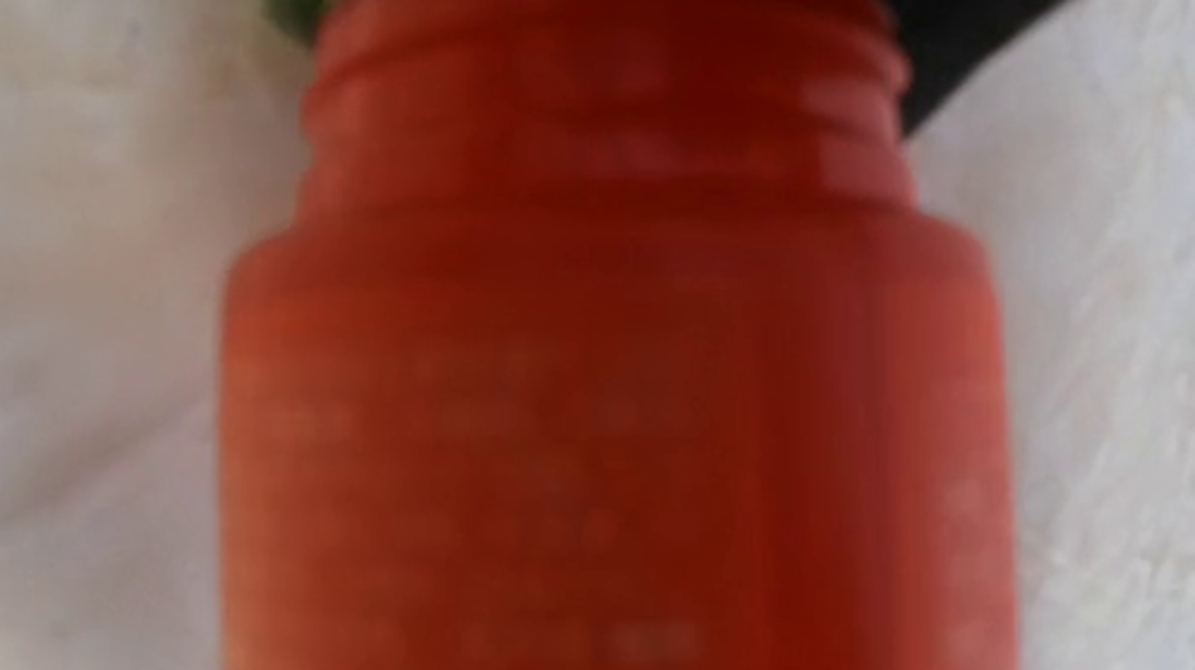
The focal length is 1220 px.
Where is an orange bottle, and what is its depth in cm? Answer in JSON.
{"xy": [614, 388], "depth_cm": 5.6}
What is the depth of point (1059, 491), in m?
0.244
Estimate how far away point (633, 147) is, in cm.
6.2
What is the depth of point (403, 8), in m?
0.068
